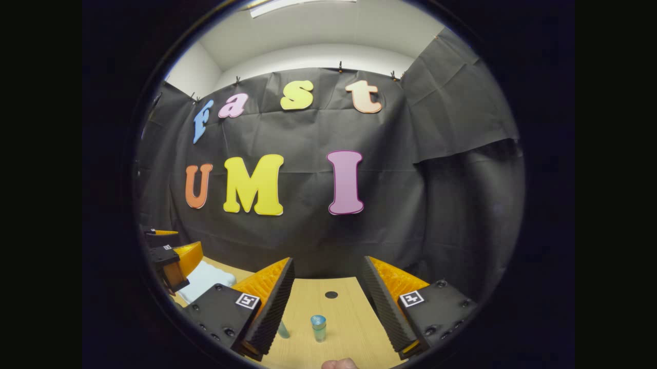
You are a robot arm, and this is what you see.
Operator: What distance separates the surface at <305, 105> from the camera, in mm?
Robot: About 764mm
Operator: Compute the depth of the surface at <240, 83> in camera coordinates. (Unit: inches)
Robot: About 27.2in
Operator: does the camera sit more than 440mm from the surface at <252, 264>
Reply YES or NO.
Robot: YES
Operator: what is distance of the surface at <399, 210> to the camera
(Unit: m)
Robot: About 0.785m
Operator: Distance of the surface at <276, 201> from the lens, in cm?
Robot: About 77.0cm
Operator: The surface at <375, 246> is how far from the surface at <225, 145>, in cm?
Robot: About 97.8cm
